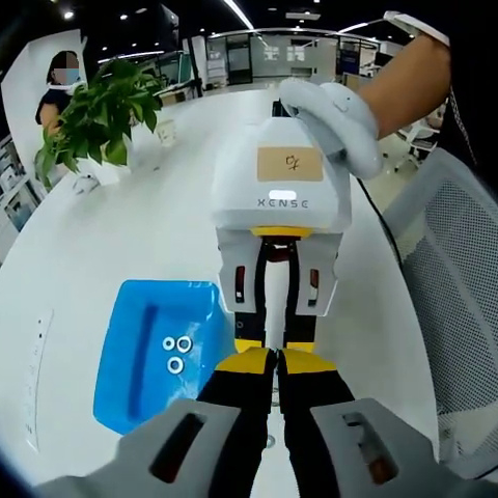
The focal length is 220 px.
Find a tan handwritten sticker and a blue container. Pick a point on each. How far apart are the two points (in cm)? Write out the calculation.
Tan handwritten sticker: pixel (280, 163), depth ~ 7.9 cm
Blue container: pixel (153, 310), depth ~ 23.8 cm
Difference across the image ~ 18.9 cm
Depth difference = 23.8 - 7.9 = 15.9 cm
Distance = sqrt(difference across the image**2 + depth difference**2) = sqrt(18.9**2 + 15.9**2) = 24.7 cm
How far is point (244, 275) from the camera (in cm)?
15.2
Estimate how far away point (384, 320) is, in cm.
22.5
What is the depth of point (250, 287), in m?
0.152
